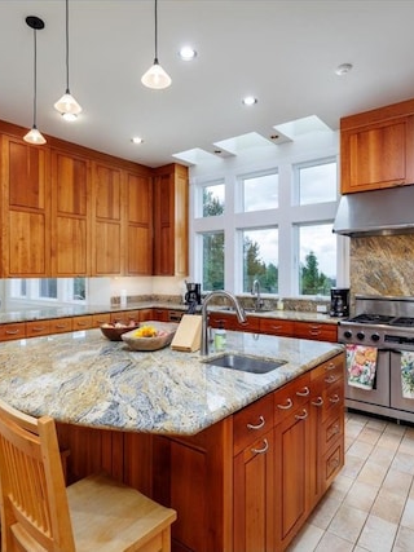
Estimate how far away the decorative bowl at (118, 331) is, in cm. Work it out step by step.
Opposite edges: (100, 330), (139, 325)
True size ≈ 25.5 cm
Apparent size = √((139 - 100)² + (330 - 325)²) = 39 px
Focal length ≈ 370 px
Distance = focal length · true size / apparent size = 370 · 25.5 / 39 = 241.9 cm
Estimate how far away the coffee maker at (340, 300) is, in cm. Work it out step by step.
Opposite edges: (339, 287), (339, 318)
True size ≈ 32.6 cm
Apparent size = 318 - 287 = 31 px
Distance = focal length · true size / apparent size = 370 · 32.6 / 31 = 389.1 cm
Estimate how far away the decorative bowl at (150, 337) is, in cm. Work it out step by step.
Opposite edges: (121, 336), (174, 336)
True size ≈ 31.1 cm
Apparent size = 174 - 121 = 53 px
Distance = focal length · true size / apparent size = 370 · 31.1 / 53 = 217.1 cm
